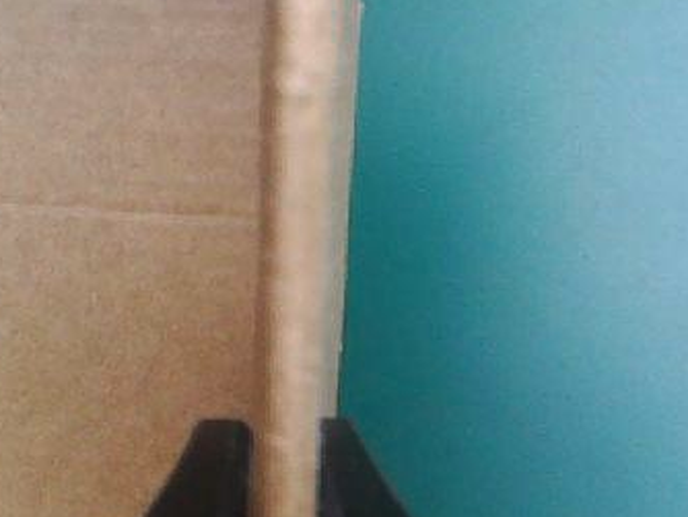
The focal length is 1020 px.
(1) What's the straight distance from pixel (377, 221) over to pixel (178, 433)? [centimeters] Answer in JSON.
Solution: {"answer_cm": 14.4}
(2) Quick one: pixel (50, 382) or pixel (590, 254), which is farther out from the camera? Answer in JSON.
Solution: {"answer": "pixel (590, 254)"}
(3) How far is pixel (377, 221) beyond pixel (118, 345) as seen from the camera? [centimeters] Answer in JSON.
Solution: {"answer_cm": 13.7}
